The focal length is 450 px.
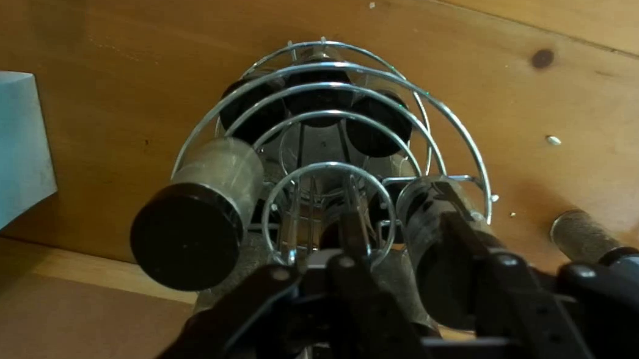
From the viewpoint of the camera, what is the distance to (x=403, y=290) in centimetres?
21.9

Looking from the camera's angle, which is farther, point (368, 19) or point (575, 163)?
point (575, 163)

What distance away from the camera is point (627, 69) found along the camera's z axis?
1.221 feet

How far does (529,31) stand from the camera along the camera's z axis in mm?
362

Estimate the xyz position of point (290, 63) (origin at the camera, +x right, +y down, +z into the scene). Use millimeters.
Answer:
(-24, -96, 372)

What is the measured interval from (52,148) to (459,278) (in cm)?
37.3

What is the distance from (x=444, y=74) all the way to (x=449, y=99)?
21 mm

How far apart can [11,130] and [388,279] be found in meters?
0.30

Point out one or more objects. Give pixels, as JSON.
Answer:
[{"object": "small central ring", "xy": [333, 165]}, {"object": "jar", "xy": [432, 206]}]

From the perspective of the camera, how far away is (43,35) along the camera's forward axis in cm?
35.8

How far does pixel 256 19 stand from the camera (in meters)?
0.36

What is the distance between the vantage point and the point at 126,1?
0.35m

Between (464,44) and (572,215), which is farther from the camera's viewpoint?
(572,215)

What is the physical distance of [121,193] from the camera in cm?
40.5

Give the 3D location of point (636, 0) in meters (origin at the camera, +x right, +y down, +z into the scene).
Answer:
(0.250, -0.141, 0.354)

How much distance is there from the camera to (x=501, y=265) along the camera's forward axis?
12.3 centimetres

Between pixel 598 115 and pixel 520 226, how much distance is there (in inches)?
4.67

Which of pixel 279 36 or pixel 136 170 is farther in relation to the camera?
pixel 136 170
